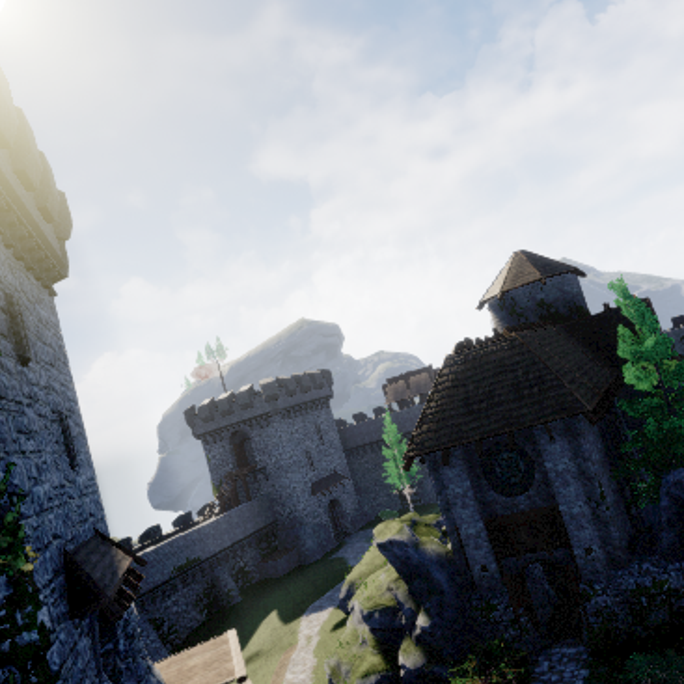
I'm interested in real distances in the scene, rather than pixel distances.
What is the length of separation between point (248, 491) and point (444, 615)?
130 feet

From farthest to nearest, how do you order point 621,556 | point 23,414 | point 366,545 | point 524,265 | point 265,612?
1. point 366,545
2. point 265,612
3. point 524,265
4. point 621,556
5. point 23,414

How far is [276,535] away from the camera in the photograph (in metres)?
59.6

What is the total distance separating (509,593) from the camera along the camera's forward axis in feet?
67.5

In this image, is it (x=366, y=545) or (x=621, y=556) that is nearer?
(x=621, y=556)

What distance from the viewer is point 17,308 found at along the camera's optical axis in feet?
47.3

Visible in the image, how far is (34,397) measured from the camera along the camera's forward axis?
14.8 m

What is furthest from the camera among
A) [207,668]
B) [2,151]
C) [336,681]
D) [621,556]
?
[336,681]

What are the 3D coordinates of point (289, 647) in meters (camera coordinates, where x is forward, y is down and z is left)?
(37.98, 18.48, 2.84)

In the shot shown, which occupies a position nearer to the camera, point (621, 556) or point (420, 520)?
point (621, 556)

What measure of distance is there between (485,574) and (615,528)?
4950mm

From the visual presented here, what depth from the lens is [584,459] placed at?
769 inches

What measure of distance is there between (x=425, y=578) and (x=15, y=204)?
59.2ft

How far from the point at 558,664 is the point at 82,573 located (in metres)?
14.7

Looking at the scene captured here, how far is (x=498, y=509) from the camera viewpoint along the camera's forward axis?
69.8 ft

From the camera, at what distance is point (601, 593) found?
62.8 feet

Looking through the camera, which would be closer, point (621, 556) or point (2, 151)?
point (2, 151)

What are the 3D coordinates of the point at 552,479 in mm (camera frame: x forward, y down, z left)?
(19937, 4703, -7302)

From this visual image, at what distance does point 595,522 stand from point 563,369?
5472mm

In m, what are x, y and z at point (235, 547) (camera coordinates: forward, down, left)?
(54.30, 17.65, 8.73)

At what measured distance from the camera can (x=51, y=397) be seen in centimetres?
1668

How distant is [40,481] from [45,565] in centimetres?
187

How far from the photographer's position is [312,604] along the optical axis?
4312 cm
